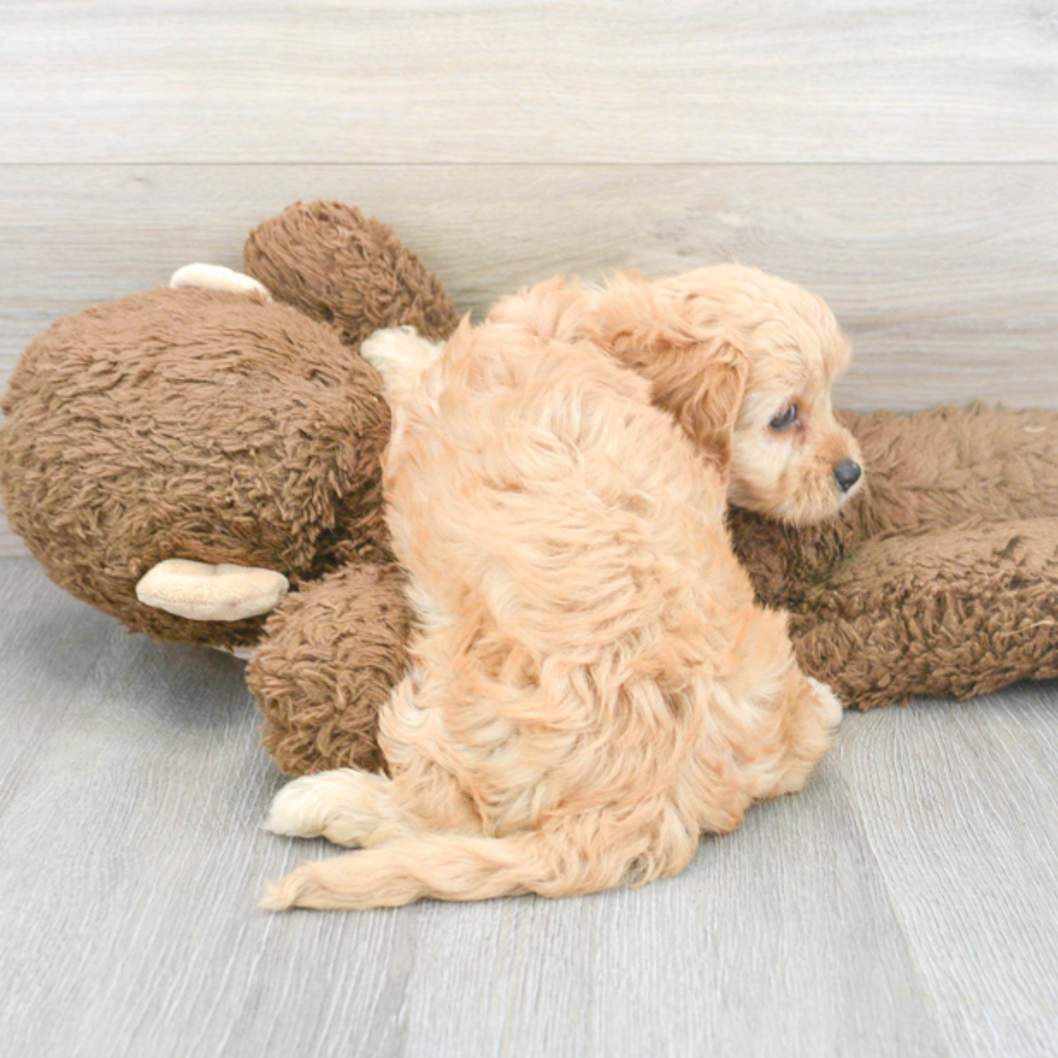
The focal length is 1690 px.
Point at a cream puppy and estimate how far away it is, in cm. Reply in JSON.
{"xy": [586, 593], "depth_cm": 69.5}
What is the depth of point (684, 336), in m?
0.75
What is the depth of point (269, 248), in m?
0.86
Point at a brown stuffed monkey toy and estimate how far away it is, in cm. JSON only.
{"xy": [876, 597], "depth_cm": 84.3}
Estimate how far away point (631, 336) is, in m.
0.76
